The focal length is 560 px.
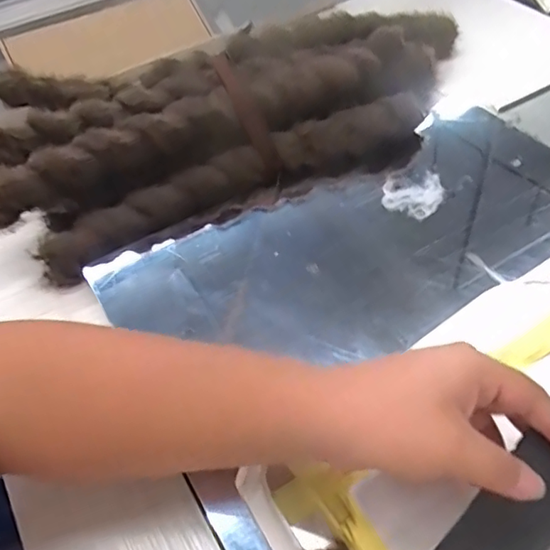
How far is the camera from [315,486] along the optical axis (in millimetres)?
364

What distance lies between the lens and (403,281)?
0.47 m

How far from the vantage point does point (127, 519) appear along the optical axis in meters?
0.38

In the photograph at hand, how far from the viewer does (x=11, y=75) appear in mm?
703

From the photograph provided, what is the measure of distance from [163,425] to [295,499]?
0.328ft

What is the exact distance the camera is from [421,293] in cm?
46.3

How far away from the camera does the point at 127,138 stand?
1.736 ft

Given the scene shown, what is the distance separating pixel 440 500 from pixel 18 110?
2.228 ft

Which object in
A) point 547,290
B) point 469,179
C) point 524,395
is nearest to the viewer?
point 524,395

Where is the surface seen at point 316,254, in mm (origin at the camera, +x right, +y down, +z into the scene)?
(37, -19, 505)

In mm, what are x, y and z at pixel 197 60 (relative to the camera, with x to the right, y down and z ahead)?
(-79, -218, 579)

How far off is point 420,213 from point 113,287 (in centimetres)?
29.3

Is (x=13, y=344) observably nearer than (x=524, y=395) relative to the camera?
No

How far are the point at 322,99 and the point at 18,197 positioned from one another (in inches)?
12.07

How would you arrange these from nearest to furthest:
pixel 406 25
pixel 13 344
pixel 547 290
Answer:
1. pixel 13 344
2. pixel 547 290
3. pixel 406 25

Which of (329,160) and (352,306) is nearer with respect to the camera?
(352,306)

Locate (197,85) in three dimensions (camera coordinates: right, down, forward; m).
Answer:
(-0.077, -0.188, 0.565)

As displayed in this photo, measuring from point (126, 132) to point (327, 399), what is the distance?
0.35 meters

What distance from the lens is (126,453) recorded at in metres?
0.35

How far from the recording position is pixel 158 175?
55.0 centimetres

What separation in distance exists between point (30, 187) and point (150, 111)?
13.3cm

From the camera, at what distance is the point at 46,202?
53.6 cm

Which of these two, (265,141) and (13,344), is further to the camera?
(265,141)
